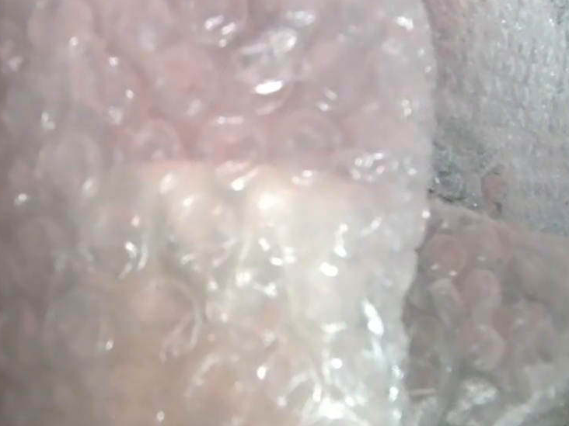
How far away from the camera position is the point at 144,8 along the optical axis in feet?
0.22

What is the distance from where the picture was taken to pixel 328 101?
73mm

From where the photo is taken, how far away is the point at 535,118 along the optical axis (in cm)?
23.5

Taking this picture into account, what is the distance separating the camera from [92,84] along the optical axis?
63 mm

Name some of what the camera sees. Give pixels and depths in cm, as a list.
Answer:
- roll (194,258): 6.3 cm

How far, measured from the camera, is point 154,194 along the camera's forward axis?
62 mm

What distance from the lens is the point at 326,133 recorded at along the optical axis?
2.83 inches

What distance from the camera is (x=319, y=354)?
0.220 ft

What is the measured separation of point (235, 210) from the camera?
0.211ft

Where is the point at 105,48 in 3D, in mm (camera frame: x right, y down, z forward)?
(-23, -20, 64)

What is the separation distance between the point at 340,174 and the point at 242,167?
1.4 centimetres

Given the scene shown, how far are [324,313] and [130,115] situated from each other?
34 mm

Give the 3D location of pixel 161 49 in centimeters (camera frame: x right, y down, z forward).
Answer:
(-1.6, -2.0, 6.7)

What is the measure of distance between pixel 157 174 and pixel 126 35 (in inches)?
0.71

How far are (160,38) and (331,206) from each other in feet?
0.10
